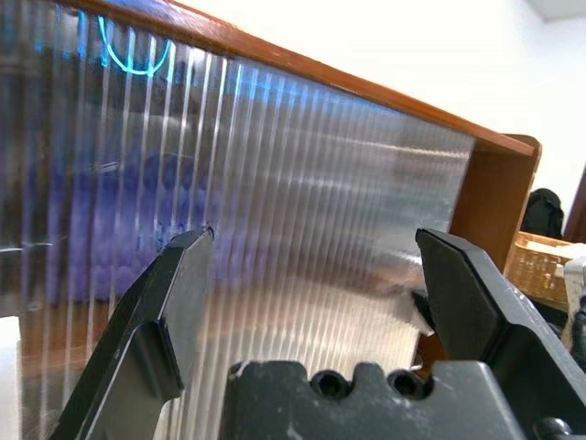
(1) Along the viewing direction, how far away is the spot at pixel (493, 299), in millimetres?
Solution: about 74 millimetres
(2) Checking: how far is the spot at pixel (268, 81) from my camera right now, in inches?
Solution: about 9.7 inches
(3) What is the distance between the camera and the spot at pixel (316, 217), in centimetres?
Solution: about 30.2 centimetres
